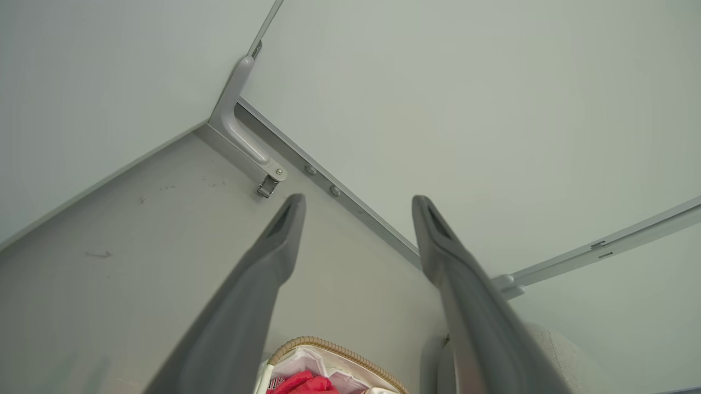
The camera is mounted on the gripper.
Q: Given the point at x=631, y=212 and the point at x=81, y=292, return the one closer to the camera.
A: The point at x=81, y=292.
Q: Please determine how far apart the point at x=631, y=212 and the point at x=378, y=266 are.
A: 0.651 m.
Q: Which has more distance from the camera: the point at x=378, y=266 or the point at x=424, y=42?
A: The point at x=378, y=266.
